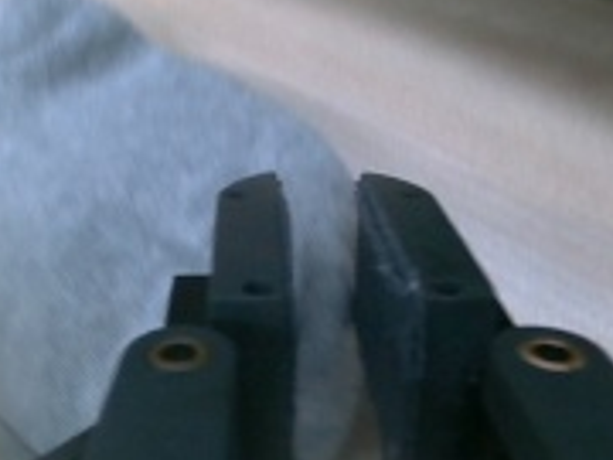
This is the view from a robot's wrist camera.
range delta the spot at (35, 219) minus the spot at (611, 332):
2.0cm.
farthest of the spot at (423, 206) and the spot at (206, 349):
The spot at (423, 206).
the spot at (423, 206) to the spot at (25, 11) dist:
11.9cm.
